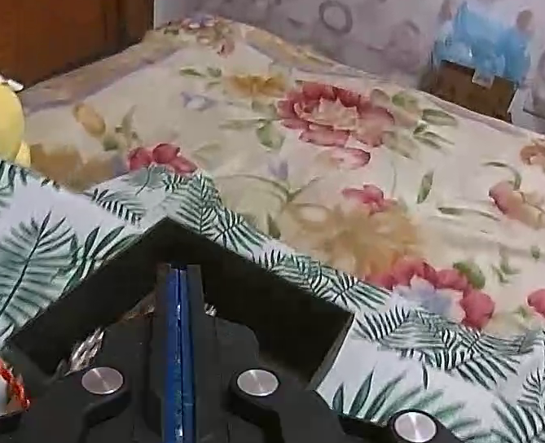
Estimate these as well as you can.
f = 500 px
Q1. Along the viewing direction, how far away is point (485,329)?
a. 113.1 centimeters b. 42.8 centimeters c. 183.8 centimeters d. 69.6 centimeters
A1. d

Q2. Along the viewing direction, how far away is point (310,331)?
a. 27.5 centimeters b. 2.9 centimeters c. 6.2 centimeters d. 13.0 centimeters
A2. a

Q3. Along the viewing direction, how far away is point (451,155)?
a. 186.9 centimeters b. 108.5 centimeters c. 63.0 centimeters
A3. b

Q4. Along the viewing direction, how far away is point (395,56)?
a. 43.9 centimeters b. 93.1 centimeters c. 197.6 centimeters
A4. c

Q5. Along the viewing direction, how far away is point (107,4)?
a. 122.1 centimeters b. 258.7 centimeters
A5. a

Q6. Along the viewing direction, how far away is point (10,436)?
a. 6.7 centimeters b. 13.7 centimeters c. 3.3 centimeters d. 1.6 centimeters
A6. a

